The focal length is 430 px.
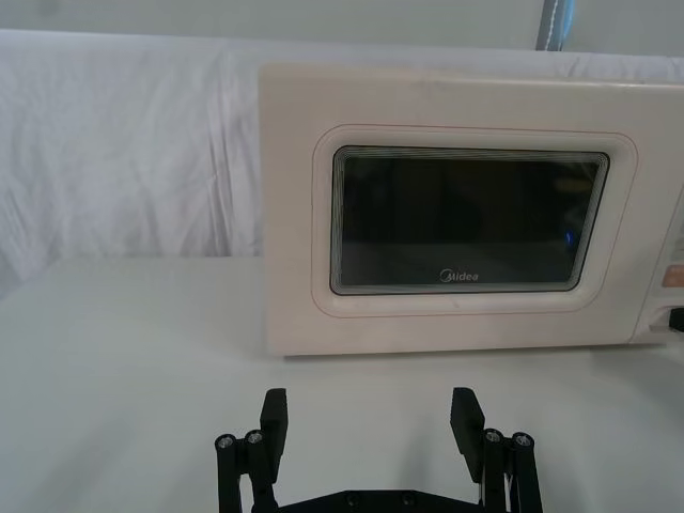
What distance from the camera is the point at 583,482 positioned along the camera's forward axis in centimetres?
28.9

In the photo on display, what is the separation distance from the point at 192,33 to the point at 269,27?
14.6cm

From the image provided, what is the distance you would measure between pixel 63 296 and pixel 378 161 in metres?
0.425

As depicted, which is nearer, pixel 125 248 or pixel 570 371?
pixel 570 371

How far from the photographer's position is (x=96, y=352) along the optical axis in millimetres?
411

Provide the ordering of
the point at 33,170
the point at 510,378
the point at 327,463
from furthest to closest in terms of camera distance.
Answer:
the point at 33,170 → the point at 510,378 → the point at 327,463

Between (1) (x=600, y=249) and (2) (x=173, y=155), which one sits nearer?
(1) (x=600, y=249)

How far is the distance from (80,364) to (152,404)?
100 mm

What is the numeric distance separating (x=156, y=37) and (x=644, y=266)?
2.177 ft

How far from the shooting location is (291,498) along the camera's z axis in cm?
27.4

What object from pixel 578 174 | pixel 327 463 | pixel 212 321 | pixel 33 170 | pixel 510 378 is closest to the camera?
pixel 327 463

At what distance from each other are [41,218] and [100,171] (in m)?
0.124

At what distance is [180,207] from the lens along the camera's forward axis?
668 mm

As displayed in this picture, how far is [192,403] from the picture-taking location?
13.87 inches

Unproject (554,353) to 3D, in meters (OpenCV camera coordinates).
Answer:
(0.207, 0.095, 0.418)

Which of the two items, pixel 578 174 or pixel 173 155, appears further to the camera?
pixel 173 155

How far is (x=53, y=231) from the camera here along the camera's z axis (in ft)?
2.162

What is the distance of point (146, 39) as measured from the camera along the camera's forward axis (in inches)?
23.34

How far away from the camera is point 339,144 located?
311 mm

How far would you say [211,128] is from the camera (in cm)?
63.0

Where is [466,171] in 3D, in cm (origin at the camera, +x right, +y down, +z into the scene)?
(9.6, -6.8, 33.5)

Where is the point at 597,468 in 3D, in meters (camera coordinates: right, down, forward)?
(0.180, 0.151, 0.299)

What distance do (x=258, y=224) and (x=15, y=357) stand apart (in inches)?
14.47
